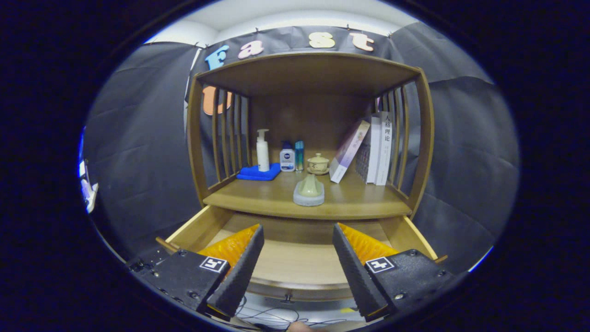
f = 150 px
please estimate depth for the countertop @ <360, 200>
Answer in millimetres.
Approximately 340mm.
Give me the range from the camera to point <337, 205>. Answer in millimetres.
About 325mm from the camera.
hey which is further back, the thin blue tube @ <299, 156> or the blue cloth @ <258, 173>
The thin blue tube is farther.
From where this photo was taken, how far away is the white pump bottle @ <262, 151>, in millimetres?
About 545mm from the camera.
